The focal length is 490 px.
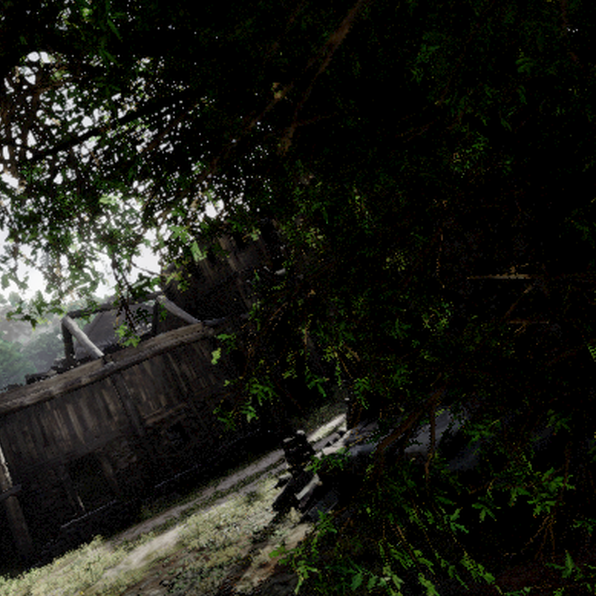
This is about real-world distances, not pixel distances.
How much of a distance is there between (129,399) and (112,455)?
7.41 feet

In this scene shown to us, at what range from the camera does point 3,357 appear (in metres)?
49.2

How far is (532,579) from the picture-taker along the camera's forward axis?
18.8 ft

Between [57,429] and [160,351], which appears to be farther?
[160,351]

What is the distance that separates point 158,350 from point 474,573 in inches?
803

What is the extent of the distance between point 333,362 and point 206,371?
920 centimetres

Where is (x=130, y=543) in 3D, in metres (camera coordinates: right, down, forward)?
(-4.18, 6.14, 11.90)

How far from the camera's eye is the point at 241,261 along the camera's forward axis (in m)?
25.2

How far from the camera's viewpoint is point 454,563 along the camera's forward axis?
6592 mm

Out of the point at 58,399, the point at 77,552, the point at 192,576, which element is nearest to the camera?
the point at 192,576

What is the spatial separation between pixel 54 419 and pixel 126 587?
34.1 ft

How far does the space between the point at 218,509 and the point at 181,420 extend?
853cm

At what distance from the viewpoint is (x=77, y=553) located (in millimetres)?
13290

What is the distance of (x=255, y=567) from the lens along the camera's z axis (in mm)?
8547

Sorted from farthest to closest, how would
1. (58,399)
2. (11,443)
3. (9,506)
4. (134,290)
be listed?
(58,399) > (11,443) > (9,506) > (134,290)

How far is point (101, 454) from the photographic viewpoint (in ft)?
60.9

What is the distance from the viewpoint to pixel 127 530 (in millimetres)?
13833

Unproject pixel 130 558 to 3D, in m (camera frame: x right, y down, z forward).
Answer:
(-3.95, 6.16, 11.23)

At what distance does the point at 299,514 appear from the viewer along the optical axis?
1040 centimetres

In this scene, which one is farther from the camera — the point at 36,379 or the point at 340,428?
the point at 36,379

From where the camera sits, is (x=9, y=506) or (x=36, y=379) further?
(x=36, y=379)

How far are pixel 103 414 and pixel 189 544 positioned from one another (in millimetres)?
9716

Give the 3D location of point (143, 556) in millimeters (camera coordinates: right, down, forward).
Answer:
(-3611, 6043, 11097)
